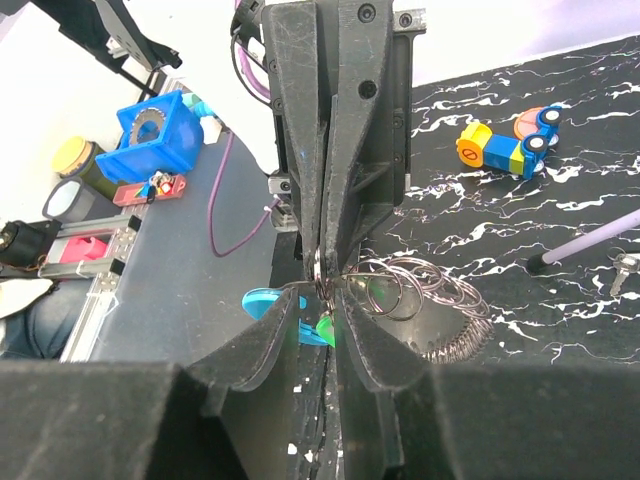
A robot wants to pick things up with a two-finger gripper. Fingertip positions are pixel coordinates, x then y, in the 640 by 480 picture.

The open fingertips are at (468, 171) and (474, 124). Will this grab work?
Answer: No

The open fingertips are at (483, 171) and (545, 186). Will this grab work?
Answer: No

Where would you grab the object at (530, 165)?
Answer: [[505, 173], [510, 124]]

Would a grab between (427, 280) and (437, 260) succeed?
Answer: Yes

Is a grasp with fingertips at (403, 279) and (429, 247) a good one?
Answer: No

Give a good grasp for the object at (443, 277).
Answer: [[415, 249], [450, 296]]

